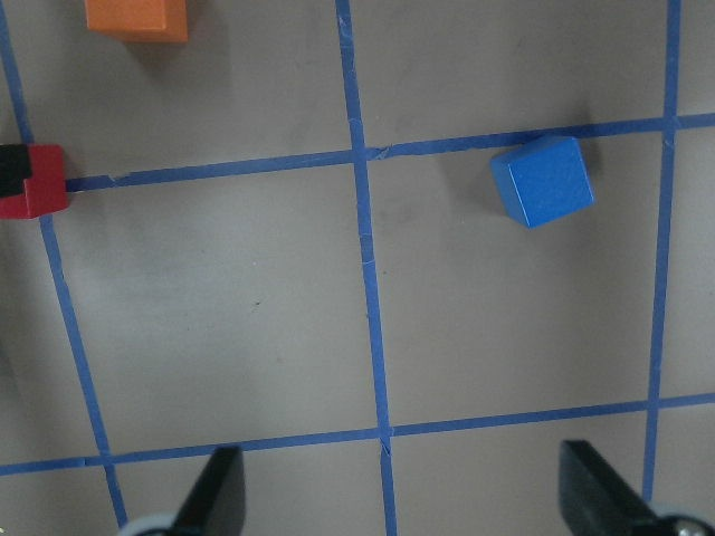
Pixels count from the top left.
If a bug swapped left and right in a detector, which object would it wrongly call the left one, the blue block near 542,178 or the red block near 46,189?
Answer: the blue block
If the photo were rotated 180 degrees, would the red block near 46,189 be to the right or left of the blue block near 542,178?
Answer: right
